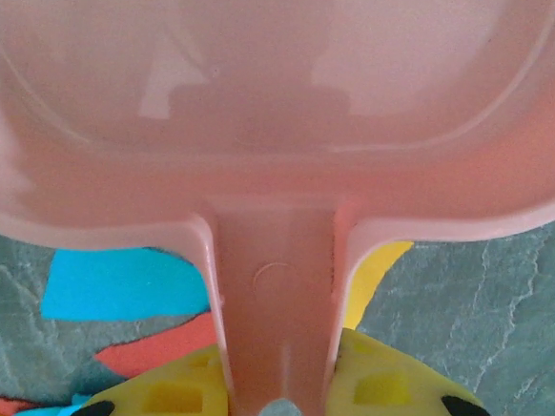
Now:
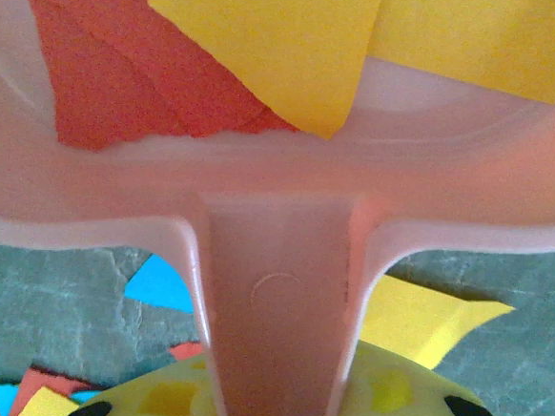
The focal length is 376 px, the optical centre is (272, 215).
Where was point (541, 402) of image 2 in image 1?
[489, 359]
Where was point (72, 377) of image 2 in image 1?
[12, 397]
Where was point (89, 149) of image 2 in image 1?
moved
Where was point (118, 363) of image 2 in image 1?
[51, 376]
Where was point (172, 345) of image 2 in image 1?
[96, 351]
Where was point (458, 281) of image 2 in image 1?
hidden
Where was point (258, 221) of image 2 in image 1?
moved
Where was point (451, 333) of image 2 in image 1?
[366, 300]
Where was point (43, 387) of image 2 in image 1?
out of view
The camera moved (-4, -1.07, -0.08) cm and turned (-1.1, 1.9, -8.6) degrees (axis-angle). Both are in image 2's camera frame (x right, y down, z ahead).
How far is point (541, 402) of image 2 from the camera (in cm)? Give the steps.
Match in image 1: (489, 359)
Lens distortion: small
Without the rotation = (489, 359) rotated by (1.1, -1.9, 8.6) degrees = (448, 377)
Disparity in x = 448 − 541 = -93 px
Pixels from centre = 448 − 272 = 176 px
Depth = (focal length × move right − pixels from centre × move ahead) ÷ disparity = (376 × (-4) − 176 × (-0.08)) ÷ (-93) = (-1504 − (-14.08)) ÷ (-93) = -1489.92 ÷ (-93) = 16.0 cm
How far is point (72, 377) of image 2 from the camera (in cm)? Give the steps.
Match in image 1: (12, 397)
Lens distortion: small
Without the rotation = (12, 397) rotated by (1.1, -1.9, 8.6) degrees = (-29, 350)
Disparity in x = -29 − 72 = -101 px
Pixels from centre = -29 − 272 = -301 px
Depth = (focal length × move right − pixels from centre × move ahead) ÷ disparity = (376 × (-4) − (-301) × (-0.08)) ÷ (-101) = (-1504 − 24.08) ÷ (-101) = -1528.08 ÷ (-101) = 15.1 cm
